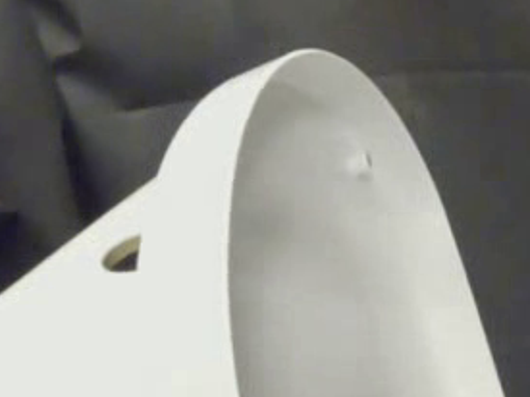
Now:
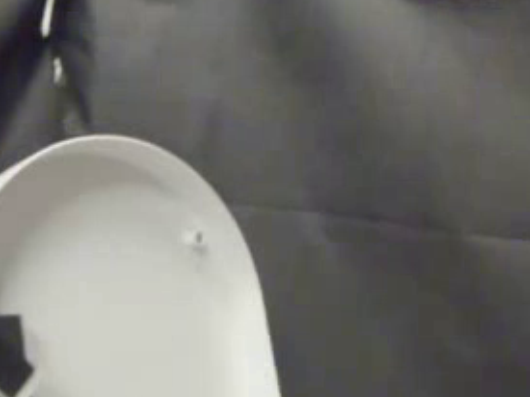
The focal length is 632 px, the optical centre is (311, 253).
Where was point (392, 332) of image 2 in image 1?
[515, 201]
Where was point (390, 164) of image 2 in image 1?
[482, 13]
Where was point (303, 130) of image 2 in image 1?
out of view
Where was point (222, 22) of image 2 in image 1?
out of view
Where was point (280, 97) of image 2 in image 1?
out of view
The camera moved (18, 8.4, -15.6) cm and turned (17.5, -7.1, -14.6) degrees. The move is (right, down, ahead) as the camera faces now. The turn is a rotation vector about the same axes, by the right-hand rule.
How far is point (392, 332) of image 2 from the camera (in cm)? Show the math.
Match in image 1: (515, 201)
Lens distortion: too large to triangulate
Depth by eye ~ 75.0 cm
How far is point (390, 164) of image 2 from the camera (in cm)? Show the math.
Match in image 1: (482, 13)
Lens distortion: too large to triangulate
Depth by eye ~ 72.3 cm
